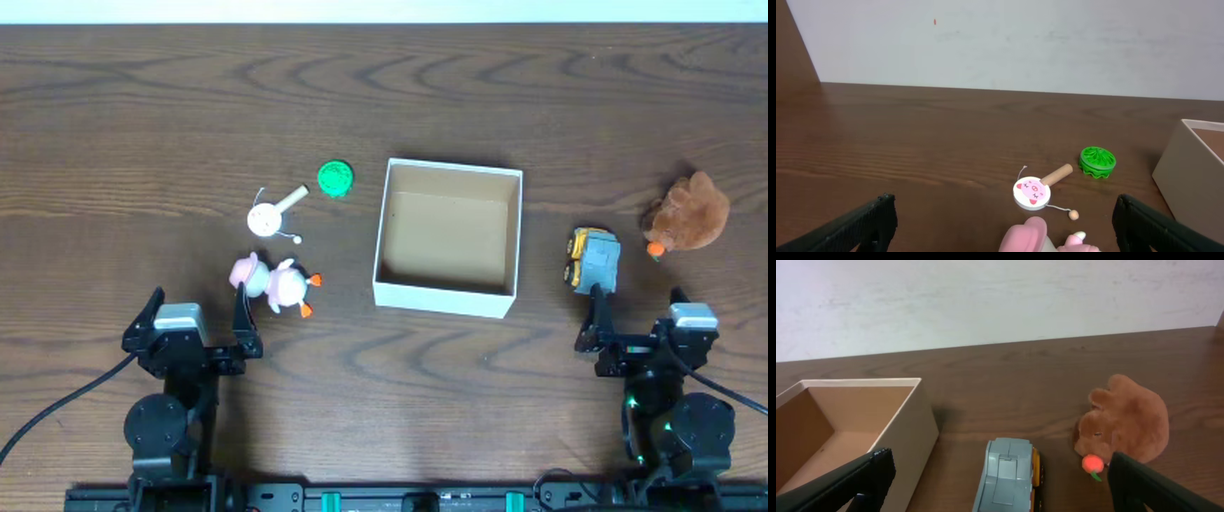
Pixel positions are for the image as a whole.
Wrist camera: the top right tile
At what distance from the camera does the wooden handle located at (1058, 174) appear? Roughly is fine. Reply in plain English.

From where the picture was taken, the wooden handle located at (1058, 174) is about 33 centimetres away.

is the green ridged disc located at (1097, 161) over 9 centimetres wide

nope

what is distance of the green ridged disc located at (1097, 161) to the camera
Roughly is fine. Reply in plain English.

Looking through the camera, the green ridged disc located at (1097, 161) is about 34 centimetres away.

What is the true 3D distance from the green ridged disc located at (1097, 161) to the wooden handle located at (1058, 174)? Roughly is fine. Reply in plain English.

As the crow flies, the green ridged disc located at (1097, 161) to the wooden handle located at (1058, 174) is 6 centimetres.

